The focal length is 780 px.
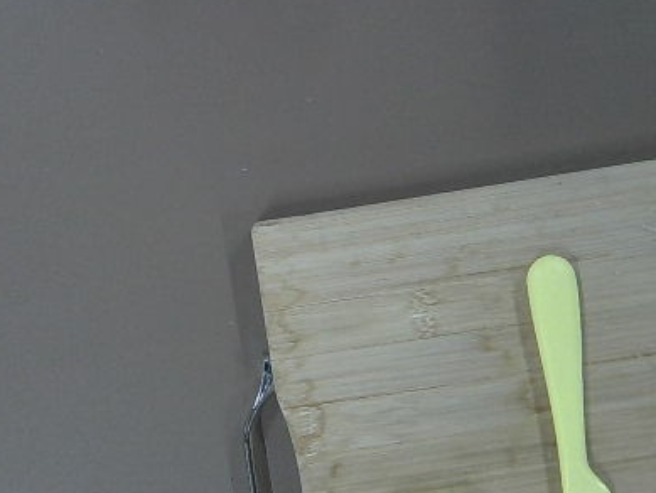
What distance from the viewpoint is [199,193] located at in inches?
14.58

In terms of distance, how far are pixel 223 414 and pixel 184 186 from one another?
0.359 feet

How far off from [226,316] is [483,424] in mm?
127

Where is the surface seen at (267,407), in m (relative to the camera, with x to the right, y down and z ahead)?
(-0.029, 0.076, 0.375)

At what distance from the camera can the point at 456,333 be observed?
1.195 ft

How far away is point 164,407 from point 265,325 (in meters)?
0.065

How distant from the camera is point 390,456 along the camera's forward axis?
1.198ft

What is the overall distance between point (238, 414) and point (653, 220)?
0.694 ft

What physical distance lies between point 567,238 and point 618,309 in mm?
39

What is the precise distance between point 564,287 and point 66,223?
23.2 cm

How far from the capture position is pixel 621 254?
367 millimetres

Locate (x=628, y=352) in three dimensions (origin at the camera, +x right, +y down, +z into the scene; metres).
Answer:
(0.136, 0.047, 0.369)

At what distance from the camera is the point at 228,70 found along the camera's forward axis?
0.369 metres

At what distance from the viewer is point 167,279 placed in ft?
1.217

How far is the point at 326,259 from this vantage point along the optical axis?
360mm

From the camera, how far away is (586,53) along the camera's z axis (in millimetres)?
377

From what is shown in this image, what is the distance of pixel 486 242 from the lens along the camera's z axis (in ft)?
1.193

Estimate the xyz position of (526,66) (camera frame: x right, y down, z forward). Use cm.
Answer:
(9.5, -8.6, 37.6)
